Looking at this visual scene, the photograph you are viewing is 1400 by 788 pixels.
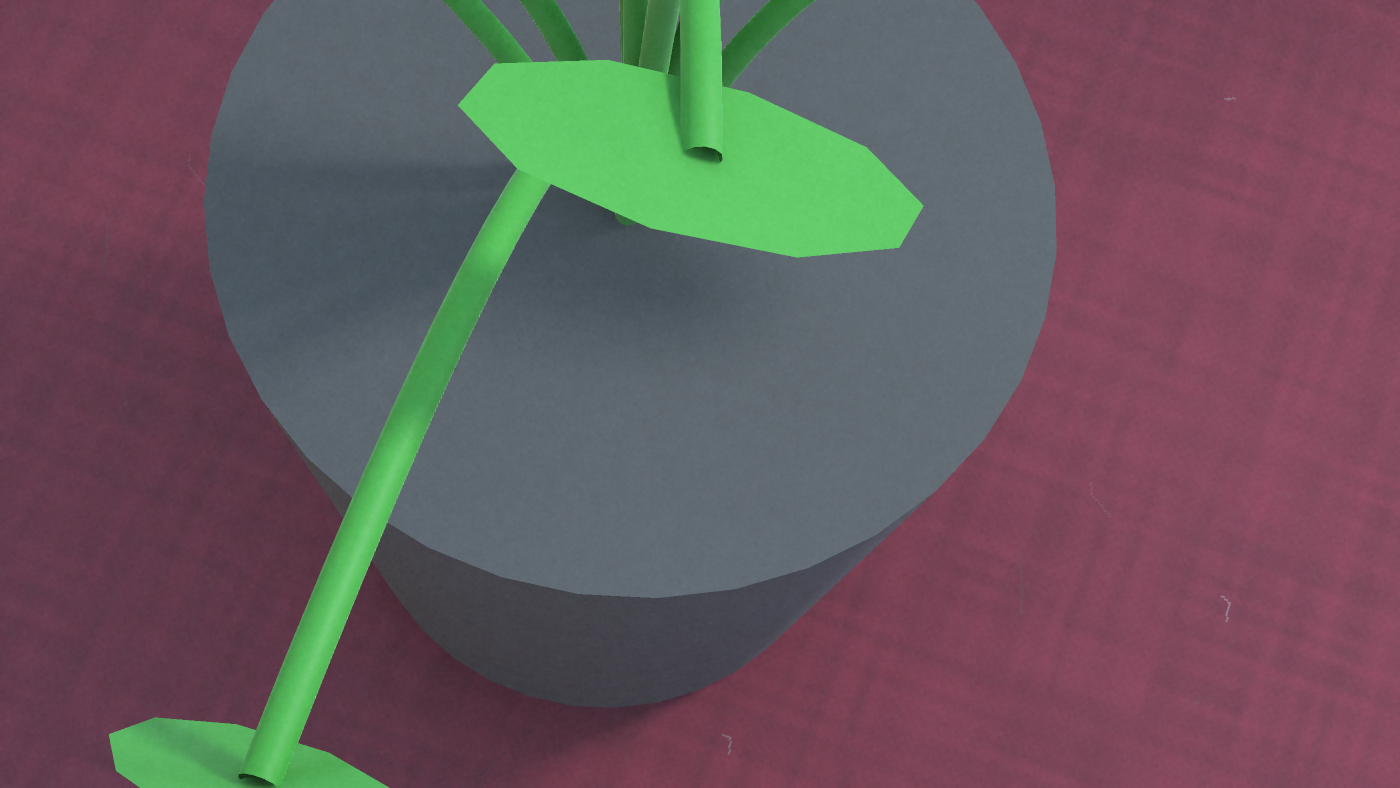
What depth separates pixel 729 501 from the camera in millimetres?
403

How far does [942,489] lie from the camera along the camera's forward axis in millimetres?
529

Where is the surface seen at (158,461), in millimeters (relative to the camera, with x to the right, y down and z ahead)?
(-99, 12, 520)

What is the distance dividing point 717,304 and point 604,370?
0.065 ft

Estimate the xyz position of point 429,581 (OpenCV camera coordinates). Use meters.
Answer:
(-0.041, 0.028, 0.430)

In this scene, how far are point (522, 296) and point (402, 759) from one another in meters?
0.121

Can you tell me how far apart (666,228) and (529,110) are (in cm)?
1.6

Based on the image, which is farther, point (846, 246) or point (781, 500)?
point (781, 500)

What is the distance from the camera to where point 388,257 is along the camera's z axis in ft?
1.358

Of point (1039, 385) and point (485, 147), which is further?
point (1039, 385)

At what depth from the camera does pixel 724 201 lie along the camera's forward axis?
0.860ft

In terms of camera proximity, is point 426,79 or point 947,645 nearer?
point 426,79

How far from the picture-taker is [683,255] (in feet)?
1.370

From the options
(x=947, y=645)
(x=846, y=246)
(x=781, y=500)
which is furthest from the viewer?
(x=947, y=645)

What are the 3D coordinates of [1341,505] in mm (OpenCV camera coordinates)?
(121, 21, 534)

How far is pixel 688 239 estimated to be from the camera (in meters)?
0.419

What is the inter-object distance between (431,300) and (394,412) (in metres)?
0.138

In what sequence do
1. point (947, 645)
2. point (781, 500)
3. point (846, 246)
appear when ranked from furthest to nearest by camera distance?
point (947, 645) > point (781, 500) > point (846, 246)

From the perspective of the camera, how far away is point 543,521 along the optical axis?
399mm

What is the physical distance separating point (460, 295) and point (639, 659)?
0.578 ft

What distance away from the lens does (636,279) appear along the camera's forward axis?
0.415 metres

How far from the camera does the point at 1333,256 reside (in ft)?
1.820

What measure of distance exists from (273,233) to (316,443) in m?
0.034
